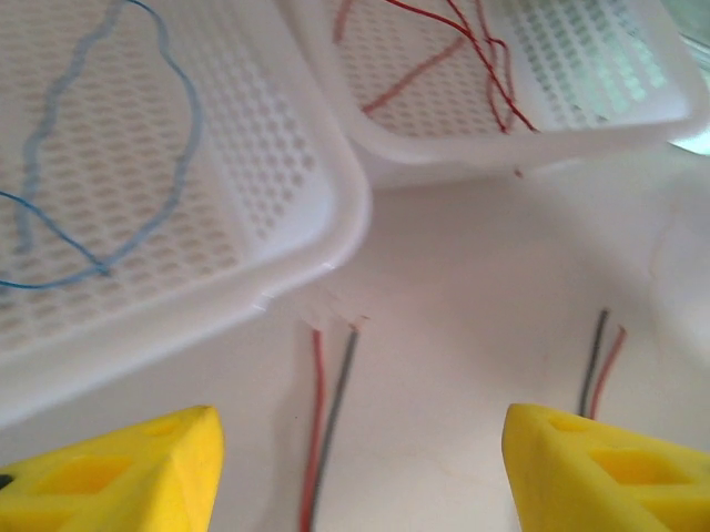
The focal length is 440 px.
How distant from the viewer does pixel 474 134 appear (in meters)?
0.35

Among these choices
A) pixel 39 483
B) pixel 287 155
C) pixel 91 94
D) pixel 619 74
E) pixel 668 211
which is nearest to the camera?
pixel 39 483

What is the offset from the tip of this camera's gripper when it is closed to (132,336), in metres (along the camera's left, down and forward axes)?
(0.074, -0.012, 0.047)

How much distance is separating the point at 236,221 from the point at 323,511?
17.1cm

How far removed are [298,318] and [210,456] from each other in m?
0.18

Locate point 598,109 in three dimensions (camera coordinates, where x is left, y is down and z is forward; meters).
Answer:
(-0.188, -0.121, 0.334)

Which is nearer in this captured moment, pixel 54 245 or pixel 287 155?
pixel 287 155

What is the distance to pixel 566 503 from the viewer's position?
6.7 cm

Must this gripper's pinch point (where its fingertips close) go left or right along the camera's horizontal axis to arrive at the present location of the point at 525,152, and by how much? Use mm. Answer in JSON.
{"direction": "right", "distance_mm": 85}

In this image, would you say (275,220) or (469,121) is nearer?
(275,220)

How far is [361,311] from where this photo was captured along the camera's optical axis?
0.909 ft

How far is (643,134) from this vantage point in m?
0.25

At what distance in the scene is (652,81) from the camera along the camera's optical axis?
0.30 meters

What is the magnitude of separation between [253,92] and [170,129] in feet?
0.28

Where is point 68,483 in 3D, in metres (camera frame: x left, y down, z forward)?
(0.045, 0.034, 0.067)

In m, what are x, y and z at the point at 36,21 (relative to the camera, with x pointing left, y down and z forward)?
(0.204, -0.156, 0.276)

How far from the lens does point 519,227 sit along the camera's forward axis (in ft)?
1.10

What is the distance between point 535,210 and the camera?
0.35 metres

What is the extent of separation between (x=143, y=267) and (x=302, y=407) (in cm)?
11.9

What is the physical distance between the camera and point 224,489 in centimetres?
22.3

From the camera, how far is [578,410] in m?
0.29

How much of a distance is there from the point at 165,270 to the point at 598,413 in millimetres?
298

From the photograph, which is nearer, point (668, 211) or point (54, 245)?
point (54, 245)

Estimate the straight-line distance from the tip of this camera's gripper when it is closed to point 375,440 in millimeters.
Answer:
172

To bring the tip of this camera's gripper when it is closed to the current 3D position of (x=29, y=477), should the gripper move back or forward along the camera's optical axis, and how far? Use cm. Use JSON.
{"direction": "back", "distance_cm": 2.9}

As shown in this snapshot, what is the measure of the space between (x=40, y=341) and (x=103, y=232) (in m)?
0.07

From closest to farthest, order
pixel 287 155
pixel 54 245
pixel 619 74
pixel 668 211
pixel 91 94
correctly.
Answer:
1. pixel 287 155
2. pixel 54 245
3. pixel 91 94
4. pixel 619 74
5. pixel 668 211
